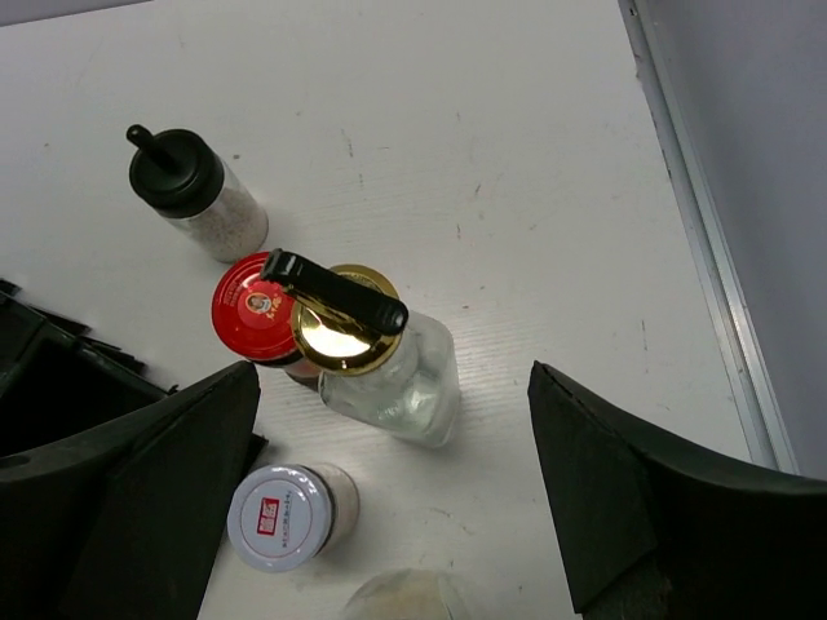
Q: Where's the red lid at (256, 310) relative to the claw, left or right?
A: left
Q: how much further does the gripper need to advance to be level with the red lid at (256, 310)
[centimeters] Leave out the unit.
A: 10.7
